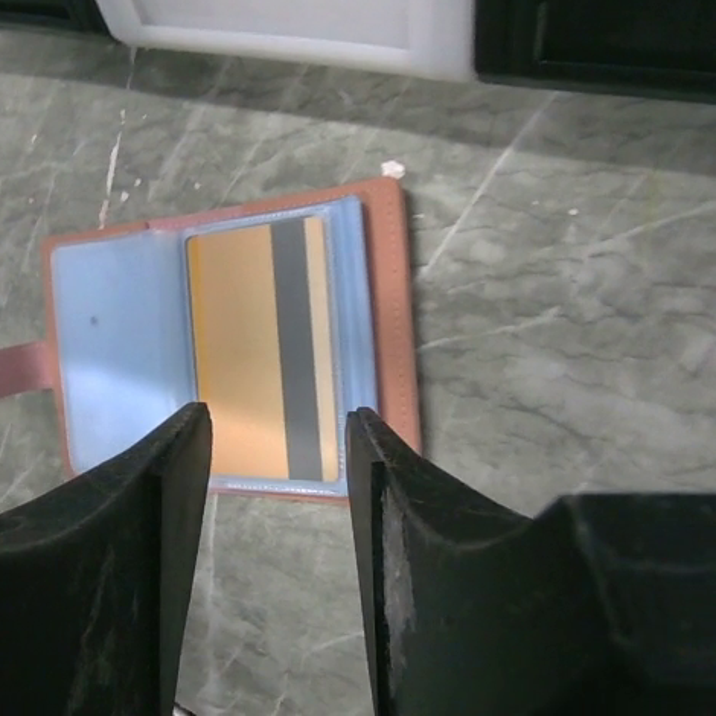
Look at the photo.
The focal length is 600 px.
Euclidean distance to the orange-gold credit card located at 256,278 from fingertips:
6.8 cm
